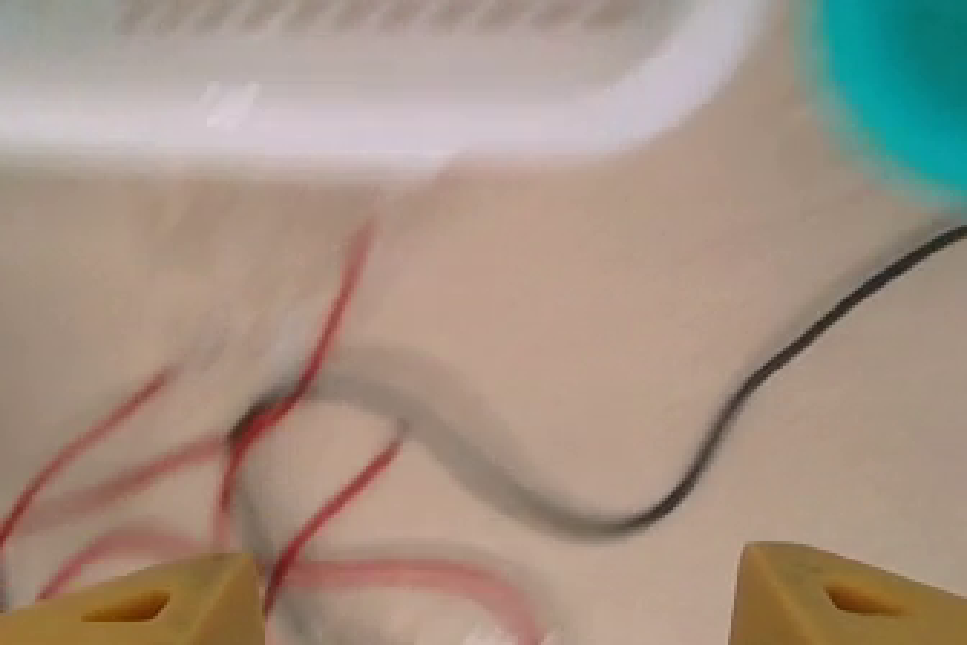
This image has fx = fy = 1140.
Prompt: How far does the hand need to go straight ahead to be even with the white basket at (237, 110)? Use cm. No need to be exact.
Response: ~15 cm.

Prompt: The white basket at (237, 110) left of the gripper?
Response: Yes.

